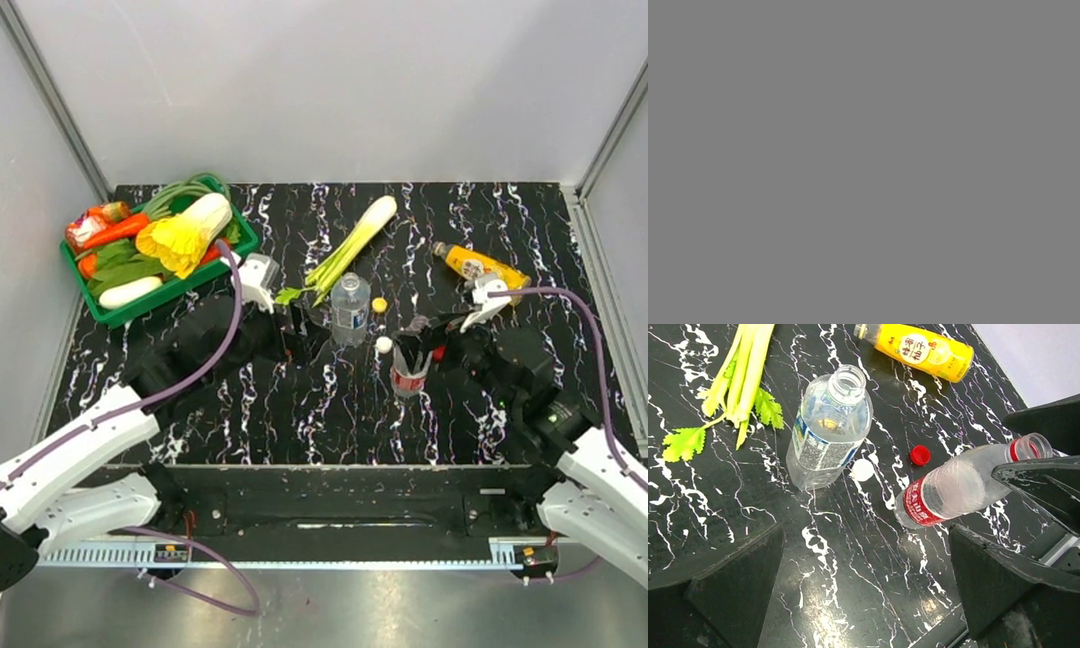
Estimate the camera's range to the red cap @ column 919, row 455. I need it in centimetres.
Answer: 47.4 cm
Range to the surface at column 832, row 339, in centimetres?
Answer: 50.6 cm
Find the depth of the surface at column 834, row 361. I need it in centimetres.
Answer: 48.9 cm
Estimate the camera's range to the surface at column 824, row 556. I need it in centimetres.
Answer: 36.8 cm
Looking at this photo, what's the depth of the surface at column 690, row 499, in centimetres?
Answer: 33.7 cm
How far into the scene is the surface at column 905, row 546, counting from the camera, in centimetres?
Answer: 41.3 cm
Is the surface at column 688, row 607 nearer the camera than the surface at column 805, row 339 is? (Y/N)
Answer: Y
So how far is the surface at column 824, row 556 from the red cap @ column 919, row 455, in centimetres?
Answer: 23.0 cm
